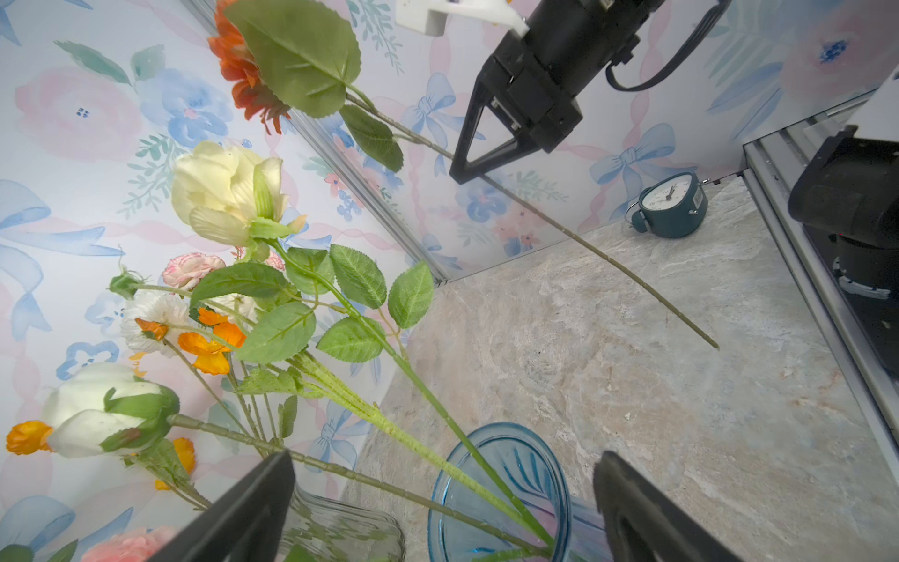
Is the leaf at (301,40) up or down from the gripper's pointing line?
Up.
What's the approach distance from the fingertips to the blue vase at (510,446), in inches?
3.5 inches.
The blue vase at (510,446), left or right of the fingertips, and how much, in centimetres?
4.8 centimetres to the right.
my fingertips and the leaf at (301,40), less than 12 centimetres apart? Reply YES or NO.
NO.
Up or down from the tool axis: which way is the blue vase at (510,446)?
Down.
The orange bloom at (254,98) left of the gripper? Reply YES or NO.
YES.
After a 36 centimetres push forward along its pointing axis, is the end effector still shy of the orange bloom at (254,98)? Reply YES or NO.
NO.
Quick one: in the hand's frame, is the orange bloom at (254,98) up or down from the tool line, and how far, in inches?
3.9 inches up.
